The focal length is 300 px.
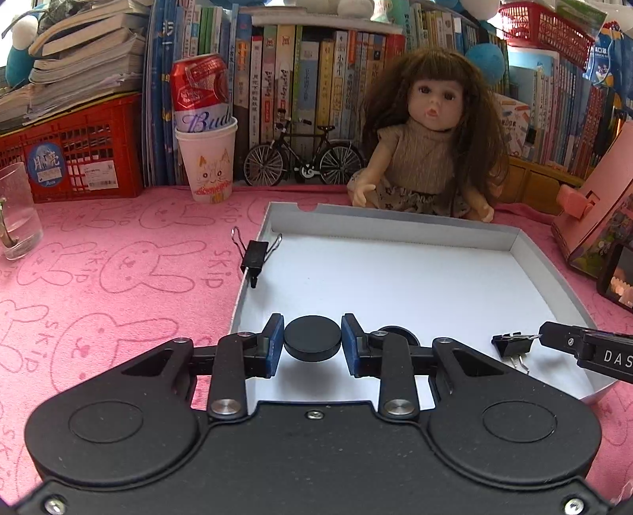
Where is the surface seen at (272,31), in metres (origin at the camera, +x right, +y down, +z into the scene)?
(-0.056, -0.295, 0.318)

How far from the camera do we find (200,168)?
321mm

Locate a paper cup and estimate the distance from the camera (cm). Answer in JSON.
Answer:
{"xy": [208, 164], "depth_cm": 31.9}

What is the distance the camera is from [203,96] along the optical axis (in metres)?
0.272

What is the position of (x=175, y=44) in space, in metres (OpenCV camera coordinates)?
(-0.179, -0.263, 0.280)

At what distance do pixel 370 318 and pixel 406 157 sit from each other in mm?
211

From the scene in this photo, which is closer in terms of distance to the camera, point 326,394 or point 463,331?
point 326,394

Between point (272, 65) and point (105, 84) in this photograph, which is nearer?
point (105, 84)

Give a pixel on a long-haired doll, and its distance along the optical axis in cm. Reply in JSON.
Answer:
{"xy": [431, 134], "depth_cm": 30.8}

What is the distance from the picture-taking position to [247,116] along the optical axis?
1.250ft

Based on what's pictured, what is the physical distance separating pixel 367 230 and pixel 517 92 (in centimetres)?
41.3

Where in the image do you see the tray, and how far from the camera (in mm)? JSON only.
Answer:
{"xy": [396, 222], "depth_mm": 296}

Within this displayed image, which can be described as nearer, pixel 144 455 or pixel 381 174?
pixel 144 455

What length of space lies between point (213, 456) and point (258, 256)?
17.3cm

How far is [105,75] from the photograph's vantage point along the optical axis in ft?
0.847

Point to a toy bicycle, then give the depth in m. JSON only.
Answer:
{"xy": [302, 160], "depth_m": 0.407}

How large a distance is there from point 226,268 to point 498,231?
0.302 metres

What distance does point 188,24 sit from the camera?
27.2 cm

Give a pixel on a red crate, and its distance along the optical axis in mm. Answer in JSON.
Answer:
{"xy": [71, 158], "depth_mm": 319}

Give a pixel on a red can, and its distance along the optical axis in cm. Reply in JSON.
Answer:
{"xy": [199, 92], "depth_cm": 26.8}

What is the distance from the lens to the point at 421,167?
332 millimetres

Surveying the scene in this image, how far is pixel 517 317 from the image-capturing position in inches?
8.76

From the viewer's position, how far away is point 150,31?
262mm
